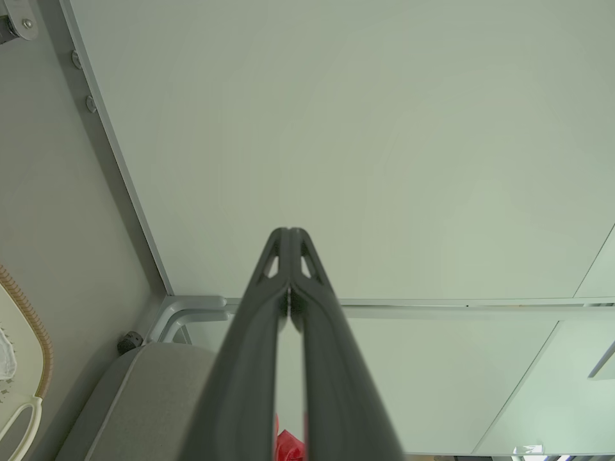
depth reading for pixel (605, 221): 75.3 centimeters
real distance pixel (605, 221) to pixel (150, 214): 108.8 centimeters
proximity winner pixel (491, 303) vs pixel (70, 93): pixel (70, 93)
range to pixel (458, 340): 101.1 centimeters
depth of pixel (150, 214): 75.9 centimeters
depth to pixel (539, 89): 58.1 centimeters
straight-line distance pixel (70, 93) to pixel (491, 303): 118.8 centimeters
